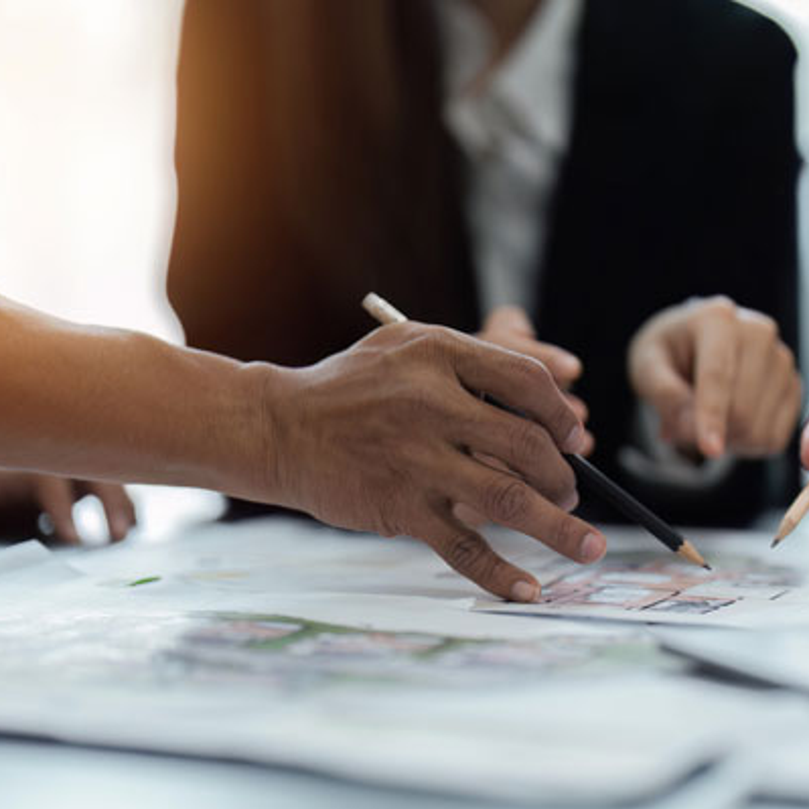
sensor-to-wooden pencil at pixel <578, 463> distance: 60.5 cm
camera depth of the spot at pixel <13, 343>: 54.5 cm
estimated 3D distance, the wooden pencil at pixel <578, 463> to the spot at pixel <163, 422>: 16.5 cm
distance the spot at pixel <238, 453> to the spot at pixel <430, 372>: 8.0 cm
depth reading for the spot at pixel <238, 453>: 58.0 cm
